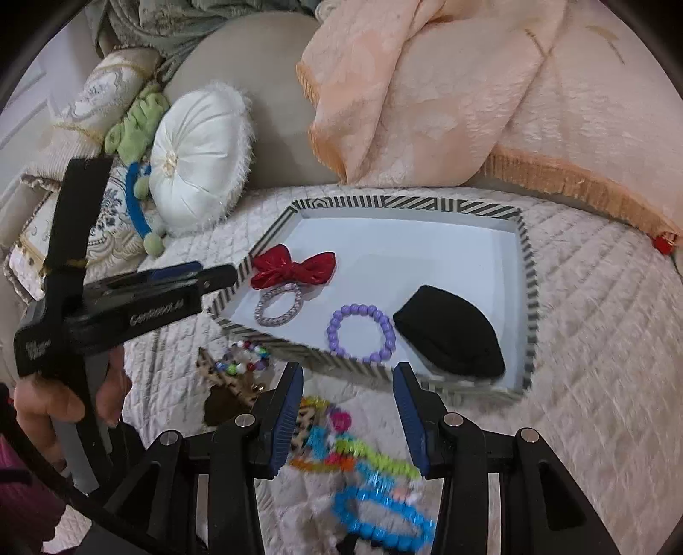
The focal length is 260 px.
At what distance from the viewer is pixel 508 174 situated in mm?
299

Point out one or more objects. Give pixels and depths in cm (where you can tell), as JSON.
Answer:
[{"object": "peach fringed cloth", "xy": [427, 86], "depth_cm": 27.3}, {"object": "white round cushion", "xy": [197, 167], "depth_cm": 43.4}, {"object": "purple bead bracelet", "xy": [387, 330]}, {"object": "black pouch", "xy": [448, 337], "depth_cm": 18.5}, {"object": "lilac hair tie", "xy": [260, 311]}, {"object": "striped-rim tray", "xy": [527, 273], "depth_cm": 20.8}]

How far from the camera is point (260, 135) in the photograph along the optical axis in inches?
19.39

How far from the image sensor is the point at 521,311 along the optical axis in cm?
20.6

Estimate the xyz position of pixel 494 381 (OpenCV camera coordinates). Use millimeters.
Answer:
(122, 63, 181)

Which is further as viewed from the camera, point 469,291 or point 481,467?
point 469,291

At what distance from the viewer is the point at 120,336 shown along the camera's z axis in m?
0.09

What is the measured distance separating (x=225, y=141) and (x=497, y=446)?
1.920 ft

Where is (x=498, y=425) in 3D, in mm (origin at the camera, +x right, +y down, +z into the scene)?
(118, 94, 160)

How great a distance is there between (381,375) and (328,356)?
0.05 metres

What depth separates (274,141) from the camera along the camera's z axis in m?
0.50

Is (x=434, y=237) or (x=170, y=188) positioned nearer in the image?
(x=434, y=237)

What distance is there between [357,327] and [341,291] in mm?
53

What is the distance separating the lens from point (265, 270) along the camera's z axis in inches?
12.37

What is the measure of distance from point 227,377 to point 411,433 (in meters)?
0.19

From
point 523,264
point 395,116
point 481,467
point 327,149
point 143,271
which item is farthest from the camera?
point 327,149

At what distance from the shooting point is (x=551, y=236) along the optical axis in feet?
0.83

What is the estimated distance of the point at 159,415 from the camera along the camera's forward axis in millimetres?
244
